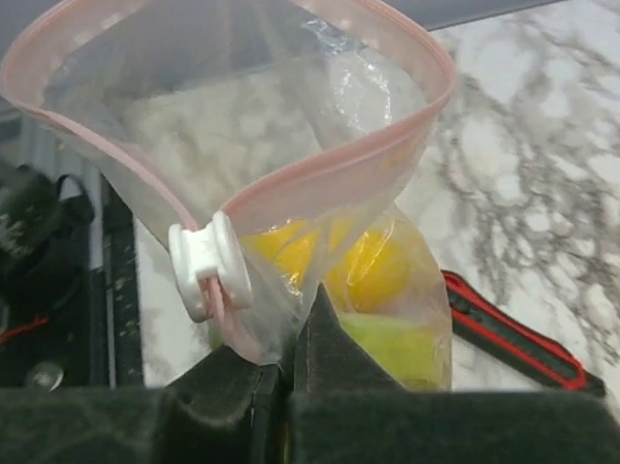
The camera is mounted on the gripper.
(1) How far does the spot at column 18, row 254 lie from the point of view of this shot? I need it in millimeters. Number only.
Solution: 393
(2) Less than 300 millimeters between the lens and the spot at column 450, row 17? (yes/no)
Solution: no
(3) From where the camera sits, does the spot at column 49, row 160 lie nearer than the spot at column 149, row 353? (yes/no)
Solution: no
(4) How far into the scene is the spot at column 548, row 56, counting from the camera? I need it in millimeters. Number only.
Solution: 608
(5) How far away from the viewer does the spot at column 3, row 113 sit? I need it in millimeters. Number only.
Solution: 650
(6) Find the distance between the spot at column 3, row 113 and the spot at column 149, row 353. I need it in millimeters. Number only.
Solution: 388
(7) Could you tell me how far apart the spot at column 450, row 17 and the spot at column 548, row 56 really are? I need it in millimeters. Number only.
Solution: 157
(8) how far between the spot at column 49, row 160 and the spot at column 18, row 254
I need it in millimeters. Number only.
Solution: 236
